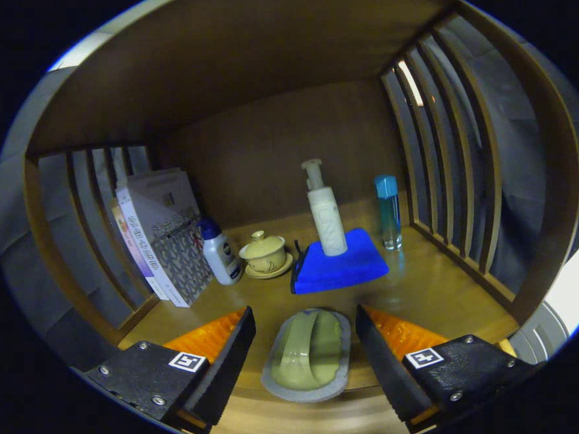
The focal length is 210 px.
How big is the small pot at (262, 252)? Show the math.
Real span ≈ 6.9 cm
Edges: (251, 241), (283, 264)
Span in pixels = √((283 − 251)² + (264 − 241)²) = 39 px
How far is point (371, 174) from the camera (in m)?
0.414
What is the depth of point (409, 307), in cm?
21.1
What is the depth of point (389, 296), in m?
0.242
